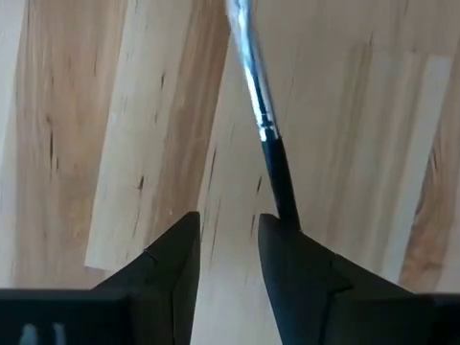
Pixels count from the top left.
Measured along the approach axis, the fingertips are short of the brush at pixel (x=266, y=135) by 1.1 inches.
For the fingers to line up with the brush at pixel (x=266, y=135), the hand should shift 0.6 inches to the right.
